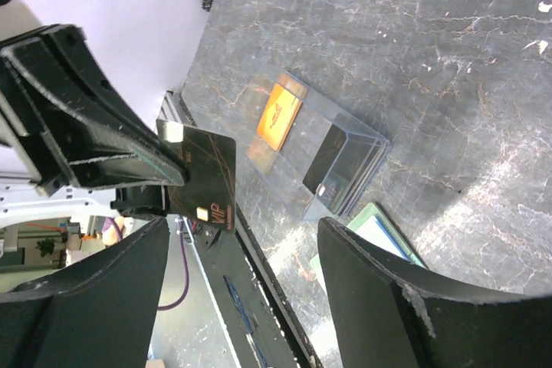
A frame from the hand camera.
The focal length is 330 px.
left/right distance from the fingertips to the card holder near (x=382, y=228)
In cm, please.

12.4 to the right

